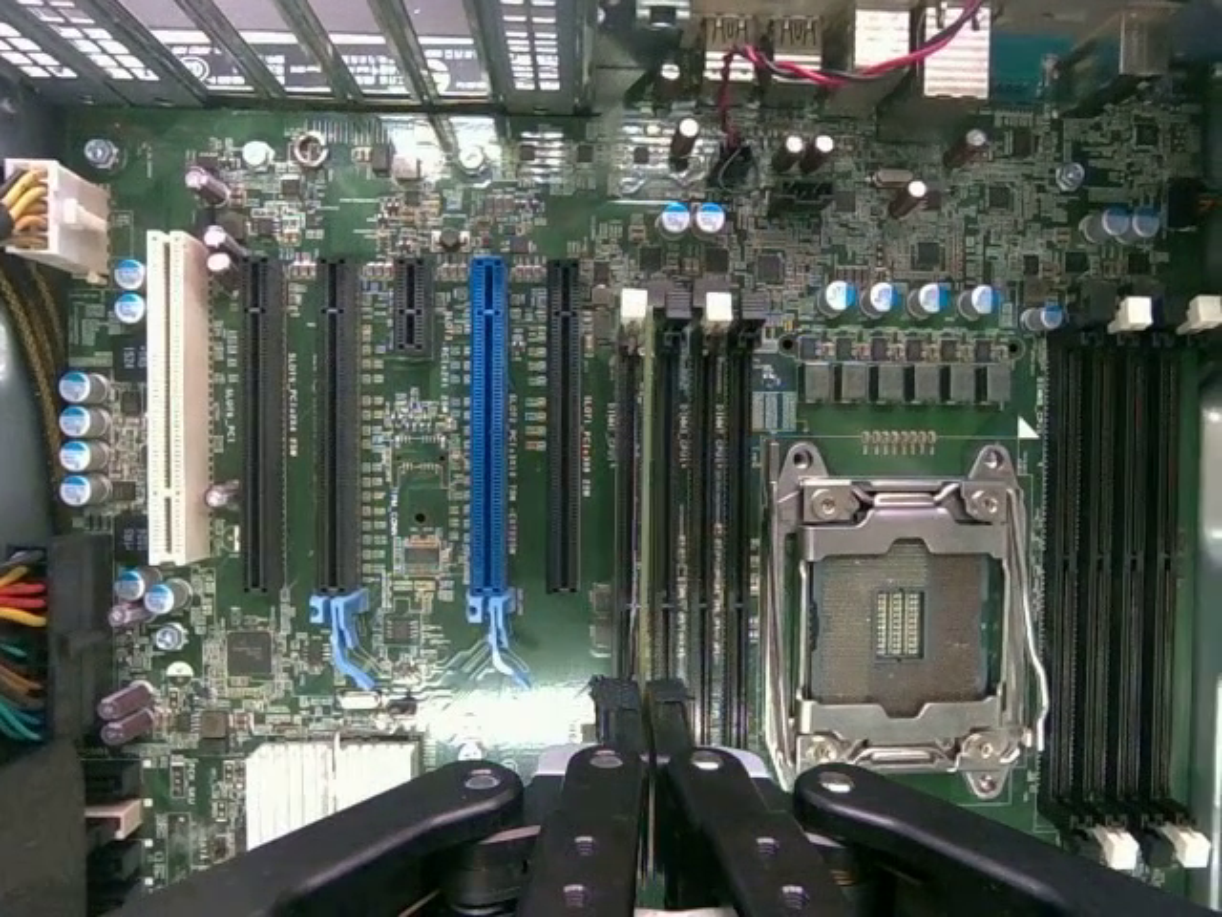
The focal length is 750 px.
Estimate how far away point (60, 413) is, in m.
0.204
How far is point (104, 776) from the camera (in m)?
0.205
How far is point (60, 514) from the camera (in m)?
0.204
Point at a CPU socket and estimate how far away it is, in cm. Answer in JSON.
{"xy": [898, 625], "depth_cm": 21.6}
